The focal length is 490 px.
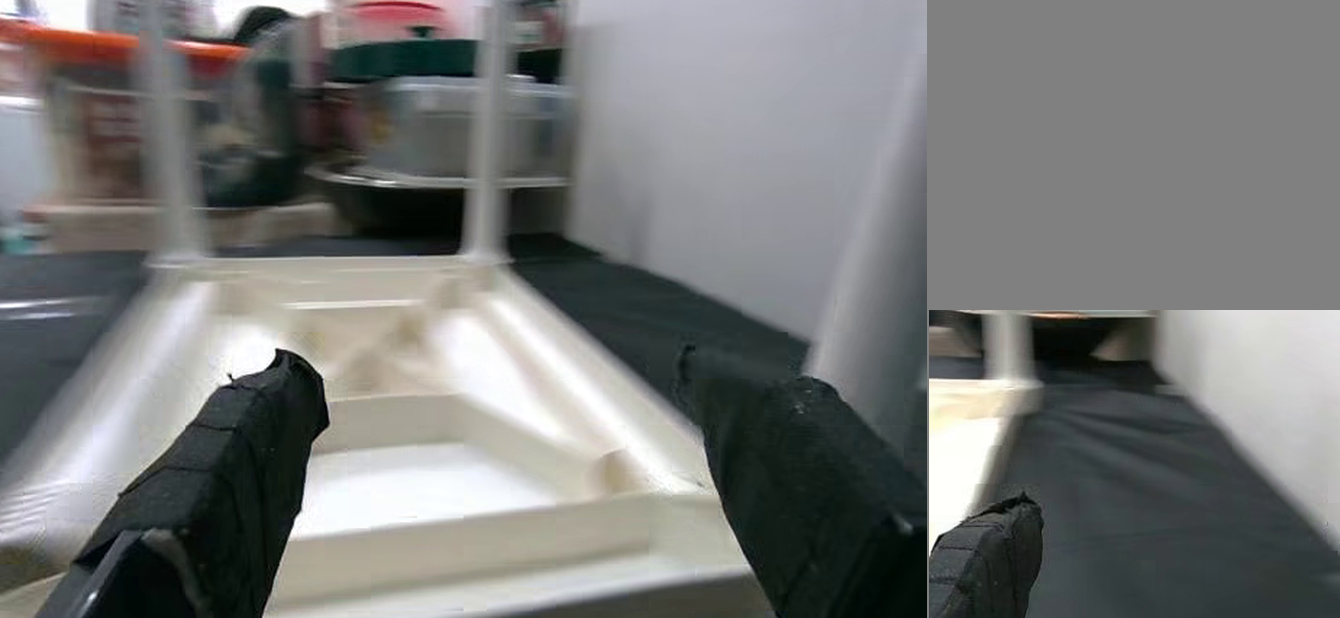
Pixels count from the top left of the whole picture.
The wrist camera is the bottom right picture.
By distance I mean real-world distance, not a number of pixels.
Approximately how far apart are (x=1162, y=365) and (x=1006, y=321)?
31.7 centimetres

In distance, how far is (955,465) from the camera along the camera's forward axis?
17.82 inches

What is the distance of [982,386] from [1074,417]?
4.67 inches

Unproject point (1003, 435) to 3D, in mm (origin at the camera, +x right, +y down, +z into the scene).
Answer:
(-138, -31, 516)

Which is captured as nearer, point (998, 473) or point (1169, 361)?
point (998, 473)

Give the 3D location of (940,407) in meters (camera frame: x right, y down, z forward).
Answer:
(-0.222, -0.065, 0.561)

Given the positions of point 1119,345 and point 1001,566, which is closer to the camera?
point 1001,566

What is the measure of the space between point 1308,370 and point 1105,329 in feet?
1.498

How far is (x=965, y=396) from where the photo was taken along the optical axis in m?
0.579

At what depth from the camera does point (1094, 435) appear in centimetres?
57.1

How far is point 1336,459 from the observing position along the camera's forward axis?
43.4cm

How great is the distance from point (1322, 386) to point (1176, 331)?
36.7 cm

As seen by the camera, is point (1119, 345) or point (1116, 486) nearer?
point (1116, 486)

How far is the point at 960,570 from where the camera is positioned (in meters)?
0.072

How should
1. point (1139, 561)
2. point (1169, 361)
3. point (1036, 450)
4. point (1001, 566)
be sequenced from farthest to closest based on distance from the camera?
point (1169, 361), point (1036, 450), point (1139, 561), point (1001, 566)

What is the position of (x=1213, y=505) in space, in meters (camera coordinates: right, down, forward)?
(0.074, 0.039, 0.453)

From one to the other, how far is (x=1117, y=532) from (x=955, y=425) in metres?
0.249

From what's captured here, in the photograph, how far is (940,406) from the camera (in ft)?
1.841

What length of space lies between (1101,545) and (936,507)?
0.133 metres

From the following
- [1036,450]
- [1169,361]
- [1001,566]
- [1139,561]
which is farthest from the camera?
[1169,361]

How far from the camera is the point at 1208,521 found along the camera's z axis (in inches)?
16.84

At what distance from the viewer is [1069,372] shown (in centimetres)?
80.3

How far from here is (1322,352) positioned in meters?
0.443
